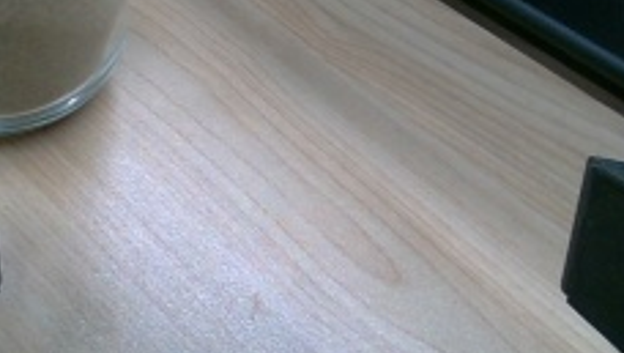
(1) Estimate depth: the spot at (146,231). Report lengths in cm. Number only.
Solution: 12.5
(2) Find the depth of the spot at (253,171). Report lengths in cm. Number only.
Solution: 14.4
(3) What is the Euclidean distance between the spot at (253,171) and the spot at (75,140)? Report lengths in cm. Number only.
Solution: 4.3
(4) camera to the spot at (75,140) distance pls
Report lengths in cm. Number only.
Solution: 13.2
(5) Estimate how far from the lens the spot at (99,108) is. Report lengths in cm. Number only.
Solution: 13.9
(6) The spot at (160,121) or the spot at (532,20), farther from camera?
Solution: spot at (532,20)
(7) What's the distance to the spot at (154,132) from the camera position? Report lengths in cm. Number only.
Solution: 14.1
(8) How far apart are the spot at (154,132) and the spot at (160,121) in real space, point to point? Report lengths in cm. Number only.
Solution: 0.4
